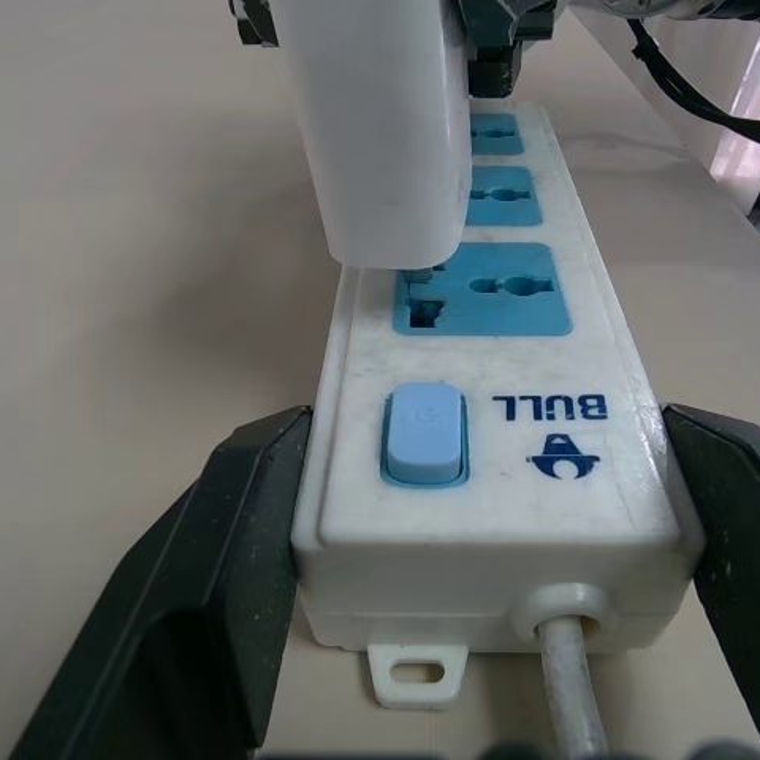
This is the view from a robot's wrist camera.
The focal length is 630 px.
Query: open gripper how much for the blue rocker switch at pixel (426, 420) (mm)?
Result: 11 millimetres.
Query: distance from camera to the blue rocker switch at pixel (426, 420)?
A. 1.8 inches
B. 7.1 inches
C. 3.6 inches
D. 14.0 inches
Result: C
